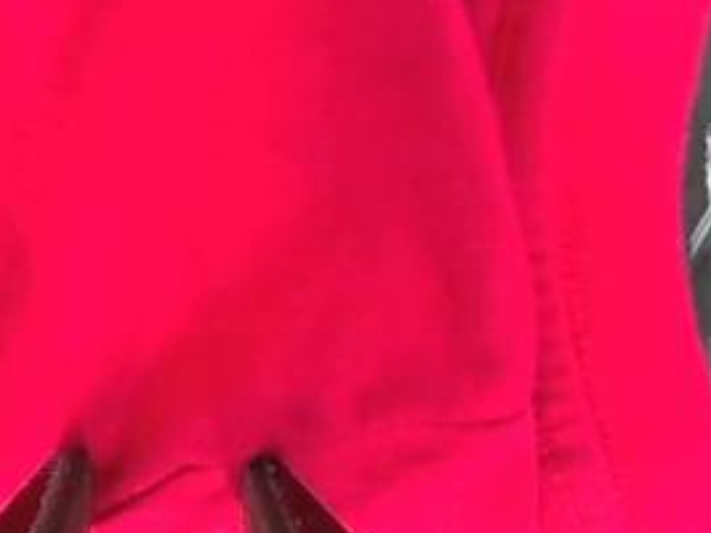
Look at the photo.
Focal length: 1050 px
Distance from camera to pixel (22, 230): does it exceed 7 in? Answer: No.
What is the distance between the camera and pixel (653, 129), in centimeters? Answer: About 12.9 cm.
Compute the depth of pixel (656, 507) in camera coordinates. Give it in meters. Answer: About 0.148 m.
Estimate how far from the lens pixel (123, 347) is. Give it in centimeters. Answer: About 13.1 cm.
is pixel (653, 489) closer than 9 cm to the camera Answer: No.
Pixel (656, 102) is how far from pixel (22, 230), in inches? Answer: About 3.0 in.
